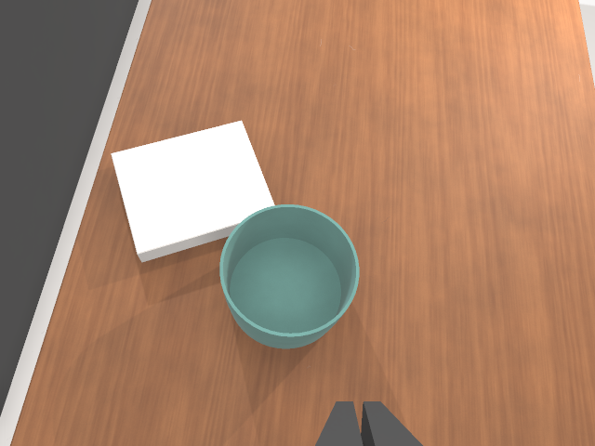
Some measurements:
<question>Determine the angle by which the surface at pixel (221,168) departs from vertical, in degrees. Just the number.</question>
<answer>90</answer>
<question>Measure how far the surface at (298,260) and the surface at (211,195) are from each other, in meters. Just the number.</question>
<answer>0.100</answer>
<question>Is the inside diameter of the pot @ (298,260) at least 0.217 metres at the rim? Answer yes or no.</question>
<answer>No</answer>
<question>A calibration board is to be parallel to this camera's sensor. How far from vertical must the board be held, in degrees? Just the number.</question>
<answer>65</answer>
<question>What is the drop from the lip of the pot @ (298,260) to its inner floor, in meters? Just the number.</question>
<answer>0.059</answer>
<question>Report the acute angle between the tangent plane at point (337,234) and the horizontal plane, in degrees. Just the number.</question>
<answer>88</answer>
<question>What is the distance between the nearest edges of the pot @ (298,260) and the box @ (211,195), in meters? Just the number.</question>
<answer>0.013</answer>
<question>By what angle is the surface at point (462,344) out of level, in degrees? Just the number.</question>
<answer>0</answer>
